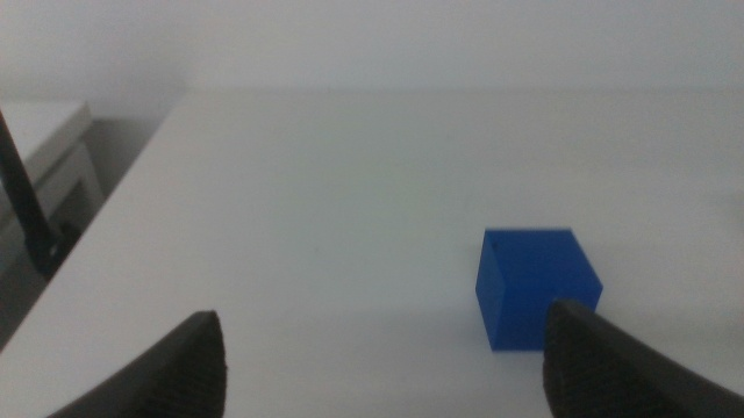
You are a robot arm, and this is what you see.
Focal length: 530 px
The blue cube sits 17.7 cm from the gripper's fingertips.
